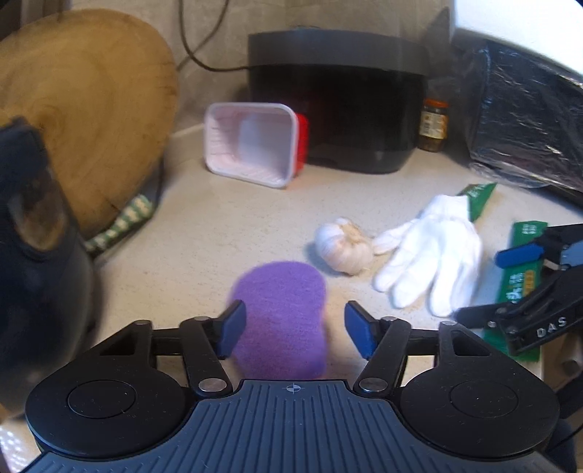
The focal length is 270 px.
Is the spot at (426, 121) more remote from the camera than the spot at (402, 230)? Yes
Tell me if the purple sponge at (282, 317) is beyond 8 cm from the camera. Yes
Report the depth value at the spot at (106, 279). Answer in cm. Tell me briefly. The camera is 24.6 cm from the spot at (106, 279).
